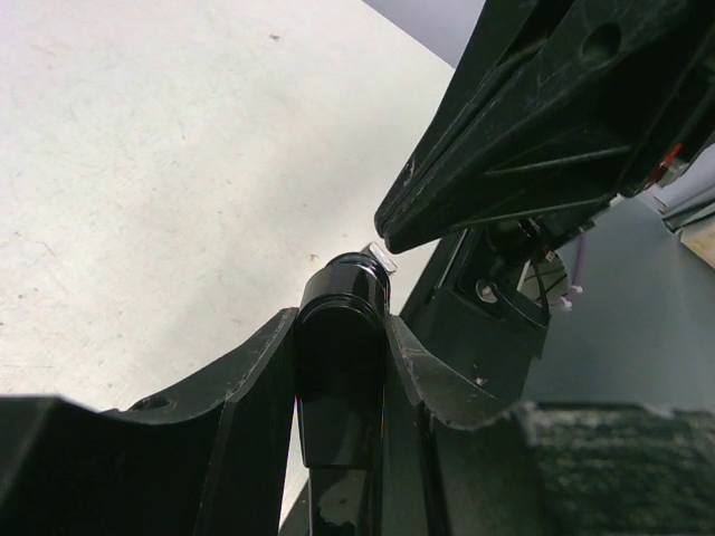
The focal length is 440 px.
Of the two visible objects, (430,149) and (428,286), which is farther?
(428,286)

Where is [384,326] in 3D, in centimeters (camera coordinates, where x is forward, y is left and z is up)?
(13.1, -0.9, -1.6)

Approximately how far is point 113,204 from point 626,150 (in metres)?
0.403

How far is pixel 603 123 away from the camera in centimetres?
13.2

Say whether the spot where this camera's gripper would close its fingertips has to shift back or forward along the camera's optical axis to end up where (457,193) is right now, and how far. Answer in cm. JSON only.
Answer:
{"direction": "back", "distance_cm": 1.8}

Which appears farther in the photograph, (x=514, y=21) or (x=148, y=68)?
(x=148, y=68)

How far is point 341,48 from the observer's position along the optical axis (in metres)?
0.595

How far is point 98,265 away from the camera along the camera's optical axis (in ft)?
1.221

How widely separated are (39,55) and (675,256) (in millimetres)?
862

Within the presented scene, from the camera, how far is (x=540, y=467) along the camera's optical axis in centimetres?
3.0

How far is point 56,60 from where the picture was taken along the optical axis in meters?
0.437

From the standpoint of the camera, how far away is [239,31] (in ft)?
1.779

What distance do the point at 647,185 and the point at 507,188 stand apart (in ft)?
0.165

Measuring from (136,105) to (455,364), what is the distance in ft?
1.388

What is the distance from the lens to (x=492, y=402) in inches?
2.93

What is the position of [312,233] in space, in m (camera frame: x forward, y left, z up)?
(0.458, 0.045, 0.041)

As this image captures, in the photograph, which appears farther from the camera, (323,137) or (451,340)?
(323,137)

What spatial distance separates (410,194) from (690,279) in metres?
0.713

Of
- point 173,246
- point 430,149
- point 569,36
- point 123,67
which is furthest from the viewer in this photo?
point 123,67

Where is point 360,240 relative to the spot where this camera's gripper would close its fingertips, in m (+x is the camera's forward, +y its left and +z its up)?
(0.325, -0.010, 0.052)

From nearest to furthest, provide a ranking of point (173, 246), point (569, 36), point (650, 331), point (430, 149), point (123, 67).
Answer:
1. point (569, 36)
2. point (430, 149)
3. point (173, 246)
4. point (123, 67)
5. point (650, 331)

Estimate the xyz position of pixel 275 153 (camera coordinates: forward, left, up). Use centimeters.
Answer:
(48.4, 8.8, 13.2)

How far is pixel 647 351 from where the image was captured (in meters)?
0.565

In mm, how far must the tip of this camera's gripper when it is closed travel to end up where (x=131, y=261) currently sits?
302

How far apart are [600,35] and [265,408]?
0.109m

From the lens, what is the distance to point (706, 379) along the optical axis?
22.90 inches

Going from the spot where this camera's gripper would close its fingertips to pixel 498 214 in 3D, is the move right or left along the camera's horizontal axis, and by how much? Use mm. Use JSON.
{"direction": "right", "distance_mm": 54}
